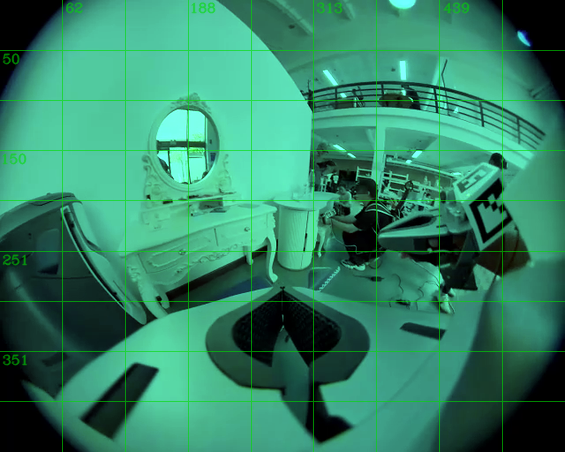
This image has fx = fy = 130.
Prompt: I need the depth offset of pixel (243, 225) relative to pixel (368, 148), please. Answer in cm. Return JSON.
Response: {"result_cm": -383.8}

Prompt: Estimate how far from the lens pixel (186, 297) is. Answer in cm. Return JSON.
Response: {"result_cm": 95.6}

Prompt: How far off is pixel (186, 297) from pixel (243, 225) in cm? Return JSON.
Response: {"result_cm": 90.9}

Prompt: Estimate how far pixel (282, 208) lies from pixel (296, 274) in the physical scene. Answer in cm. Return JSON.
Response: {"result_cm": 72.1}

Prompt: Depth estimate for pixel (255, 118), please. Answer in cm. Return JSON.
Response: {"result_cm": 106.0}

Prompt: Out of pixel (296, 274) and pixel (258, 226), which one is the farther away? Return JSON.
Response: {"result": "pixel (296, 274)"}

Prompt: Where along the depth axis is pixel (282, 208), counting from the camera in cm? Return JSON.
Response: {"result_cm": 127.3}

